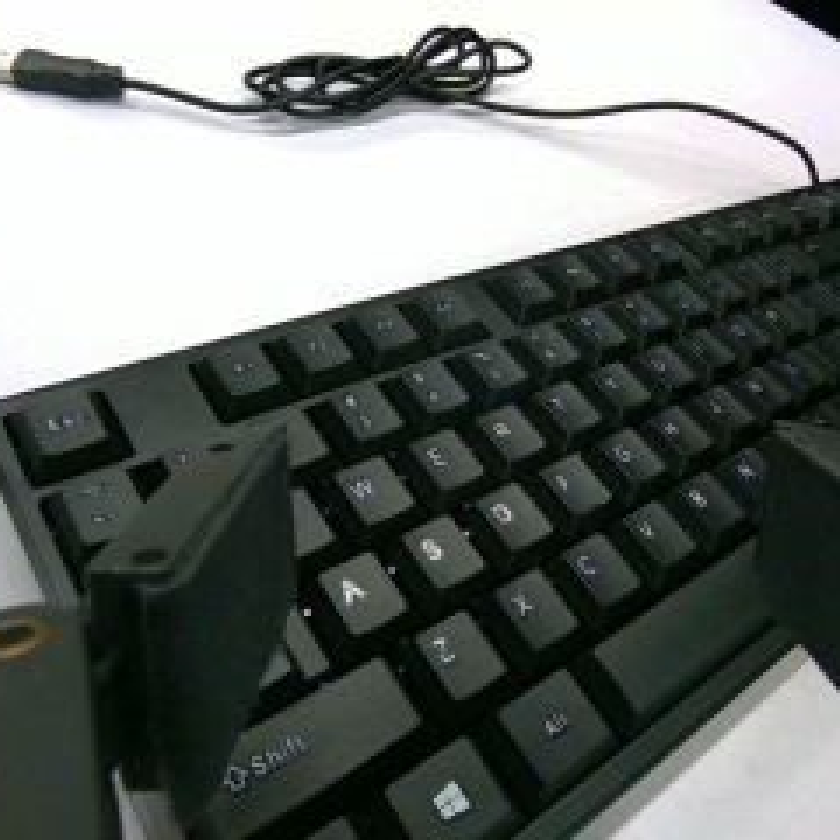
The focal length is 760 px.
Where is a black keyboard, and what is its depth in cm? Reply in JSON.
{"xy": [526, 407], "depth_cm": 18.9}
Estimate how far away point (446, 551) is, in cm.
15.3
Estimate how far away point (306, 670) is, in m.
0.133
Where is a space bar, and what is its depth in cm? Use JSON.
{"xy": [666, 652], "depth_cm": 15.3}
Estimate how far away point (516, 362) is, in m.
0.194
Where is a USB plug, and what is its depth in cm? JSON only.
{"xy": [40, 71], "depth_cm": 26.0}
